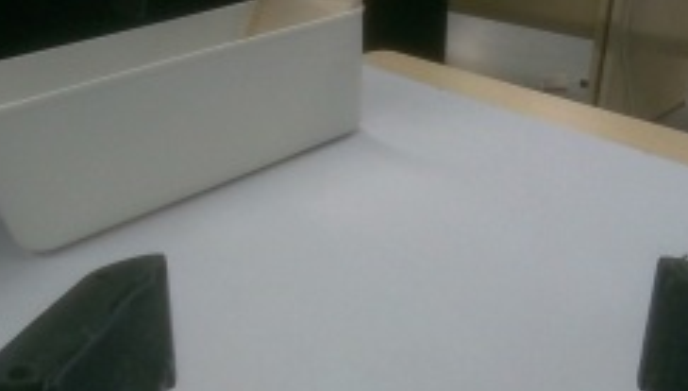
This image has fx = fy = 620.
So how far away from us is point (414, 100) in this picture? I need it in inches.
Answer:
21.4 inches.
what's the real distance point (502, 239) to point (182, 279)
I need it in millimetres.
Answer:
183 millimetres.
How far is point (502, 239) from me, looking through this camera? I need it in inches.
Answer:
13.9 inches.
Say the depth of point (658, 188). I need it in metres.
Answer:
0.382 metres.
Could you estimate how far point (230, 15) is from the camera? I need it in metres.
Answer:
0.494 metres.
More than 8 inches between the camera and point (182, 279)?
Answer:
Yep.
